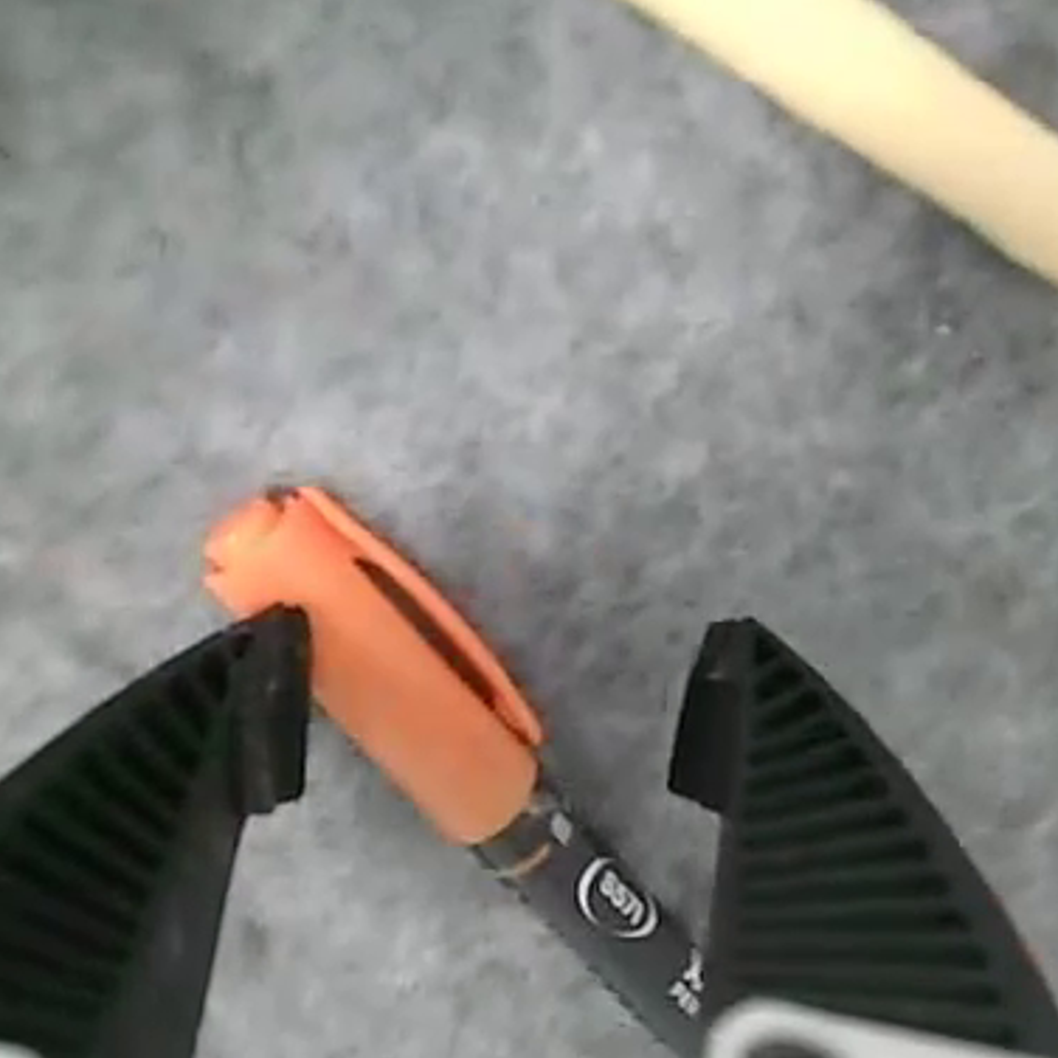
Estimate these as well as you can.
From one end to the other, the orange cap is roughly 0.041 meters.
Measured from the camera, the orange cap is 0.123 meters away.
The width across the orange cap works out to 0.016 meters.
